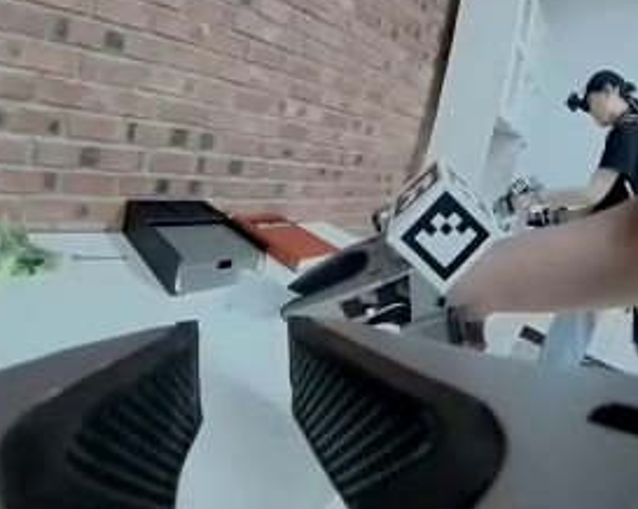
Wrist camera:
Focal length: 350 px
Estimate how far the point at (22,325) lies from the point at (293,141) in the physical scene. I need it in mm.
Roughly 788 millimetres.

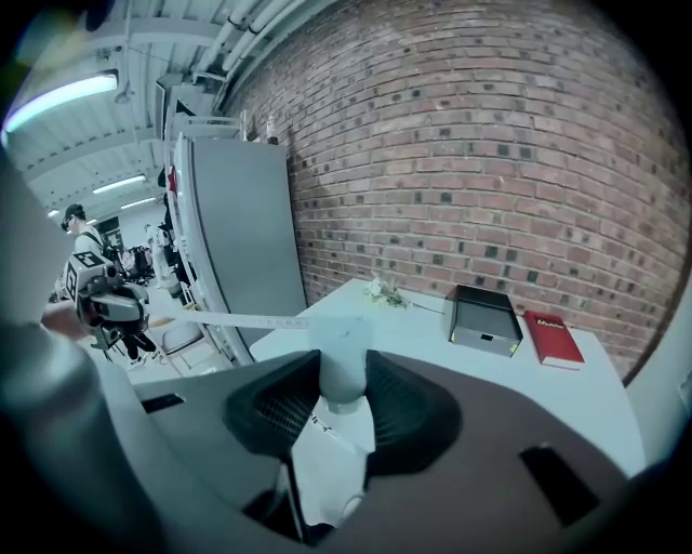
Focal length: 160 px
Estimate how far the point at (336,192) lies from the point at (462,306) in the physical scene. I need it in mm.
Roughly 733 millimetres.

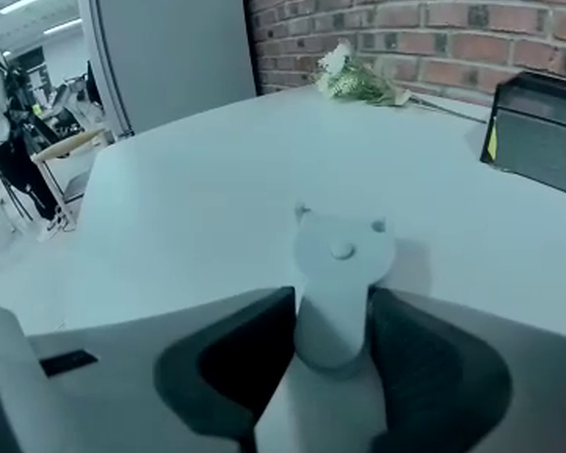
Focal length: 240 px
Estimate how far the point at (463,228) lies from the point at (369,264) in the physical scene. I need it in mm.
Roughly 91 millimetres.

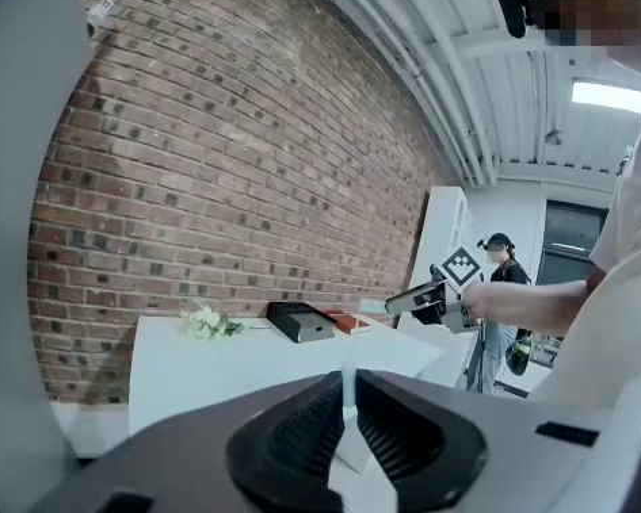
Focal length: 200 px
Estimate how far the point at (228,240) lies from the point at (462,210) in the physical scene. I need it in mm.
Roughly 1834 millimetres.

